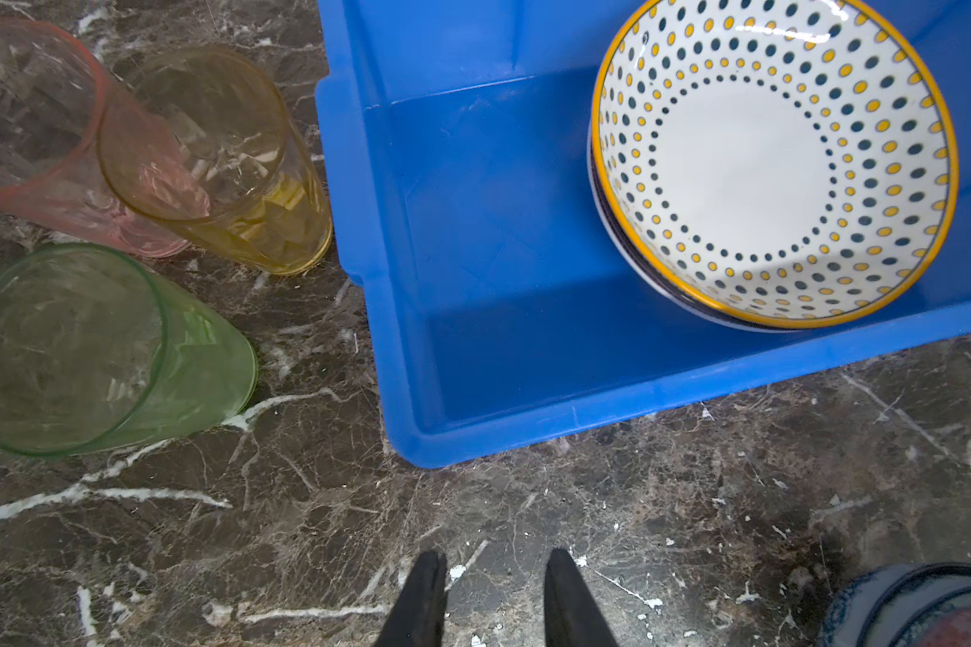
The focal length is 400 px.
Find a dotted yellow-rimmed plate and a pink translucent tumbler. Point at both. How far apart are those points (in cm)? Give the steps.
Dotted yellow-rimmed plate: pixel (776, 158), depth: about 24.7 cm
Pink translucent tumbler: pixel (24, 90), depth: about 18.7 cm
Gap in the image plane: about 39.9 cm
Depth gap = 24.7 - 18.7 = 6.0 cm
Straight-line distance = sqrt(gap in the image plane^2 + depth gap^2) = sqrt(39.9^2 + 6.0^2) = 40.3 cm
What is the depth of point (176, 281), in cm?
25.9
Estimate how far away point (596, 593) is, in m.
0.24
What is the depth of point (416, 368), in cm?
18.2
